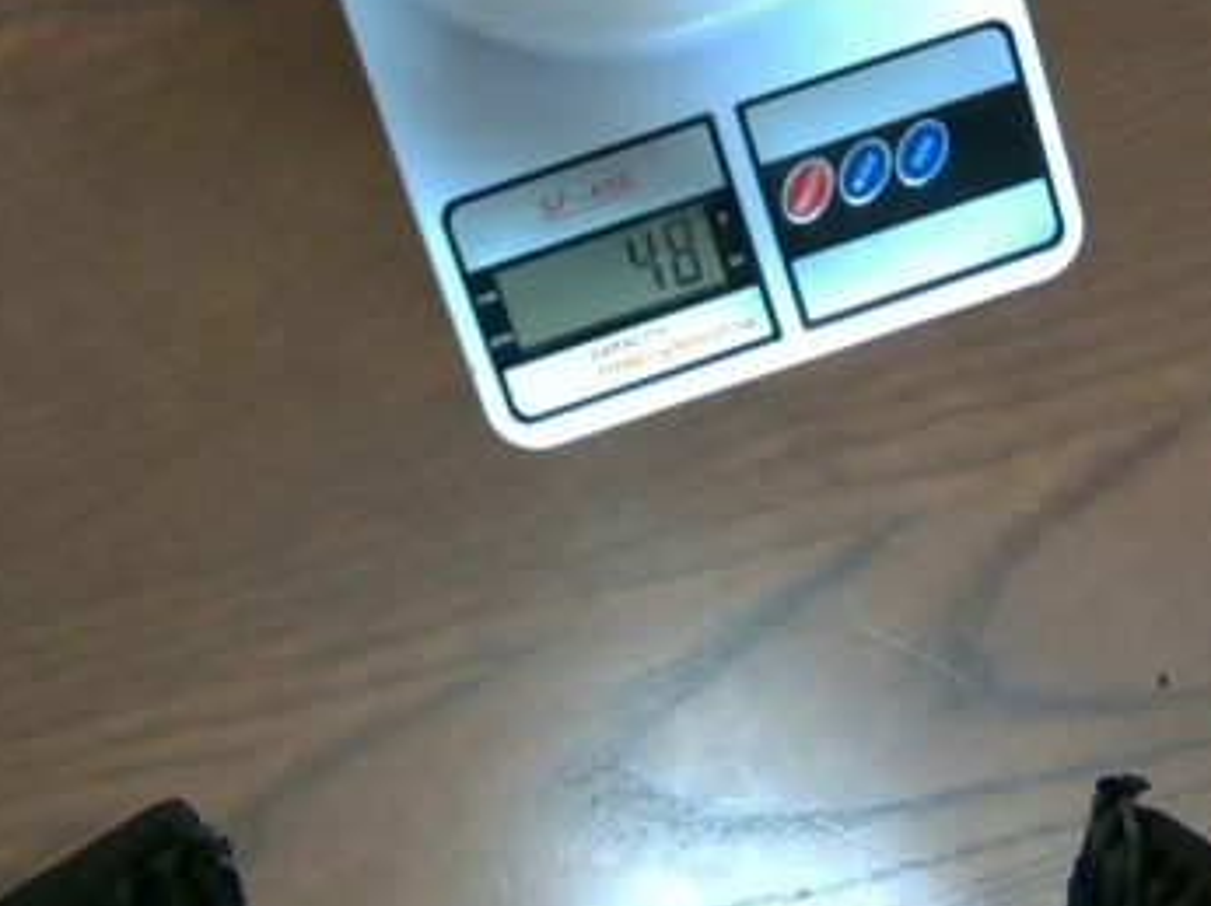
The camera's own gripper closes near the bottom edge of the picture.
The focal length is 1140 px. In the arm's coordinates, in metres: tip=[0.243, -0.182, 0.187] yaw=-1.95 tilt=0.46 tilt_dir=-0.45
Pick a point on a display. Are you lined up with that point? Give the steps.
Display: at (652, 264)
Where the gripper would land: (629, 606)
Offset right in the picture ≈ 0.004 m
Offset up in the picture ≈ 0.084 m
Picture right, in the arm's axes = (cos(yaw), sin(yaw)) = (cos(-1.95), sin(-1.95)) = (-0.370, -0.929)
Picture up, in the arm's axes = (-sin(yaw), cos(yaw)) = (0.929, -0.370)
Move = offset right · picture right + offset up · picture up = 0.004 · (-0.370, -0.929) + 0.084 · (0.929, -0.370) = (0.077, -0.035) m
Goal = tip + move = (0.243, -0.182) + (0.077, -0.035) = (0.320, -0.217) m
Length of the move = √(0.077² + (-0.035)²) = 0.085 m
Lined up (within 0.02 m)? 0.085 ≥ 0.02, so no
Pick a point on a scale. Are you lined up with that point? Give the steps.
Scale: at (712, 204)
Where the gripper would land: (629, 606)
Offset right in the picture ≈ 0.019 m
Offset up in the picture ≈ 0.097 m
Picture right, in the arm's axes = (cos(yaw), sin(yaw)) = (cos(-1.95), sin(-1.95)) = (-0.370, -0.929)
Picture up, in the arm's axes = (-sin(yaw), cos(yaw)) = (0.929, -0.370)
Move = offset right · picture right + offset up · picture up = 0.019 · (-0.370, -0.929) + 0.097 · (0.929, -0.370) = (0.083, -0.054) m
Goal = tip + move = (0.243, -0.182) + (0.083, -0.054) = (0.326, -0.236) m
Length of the move = √(0.083² + (-0.054)²) = 0.099 m
Lined up (within 0.02 m)? 0.099 ≥ 0.02, so no
